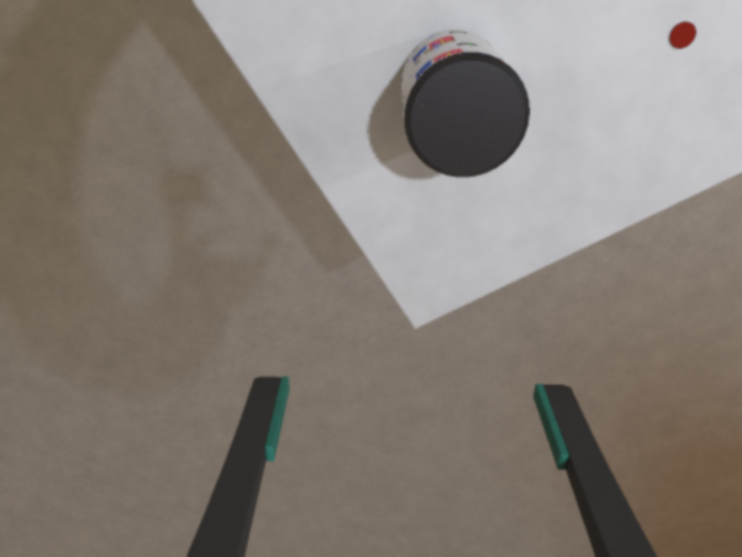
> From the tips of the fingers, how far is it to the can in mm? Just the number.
238
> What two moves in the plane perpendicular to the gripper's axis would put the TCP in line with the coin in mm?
204 right / 46 up
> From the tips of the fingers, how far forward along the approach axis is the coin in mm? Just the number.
339
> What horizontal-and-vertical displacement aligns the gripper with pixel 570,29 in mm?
125 right / 50 up
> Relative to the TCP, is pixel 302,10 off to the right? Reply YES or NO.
NO
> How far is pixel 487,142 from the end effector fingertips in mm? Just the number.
241
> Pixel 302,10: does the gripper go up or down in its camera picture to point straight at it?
up
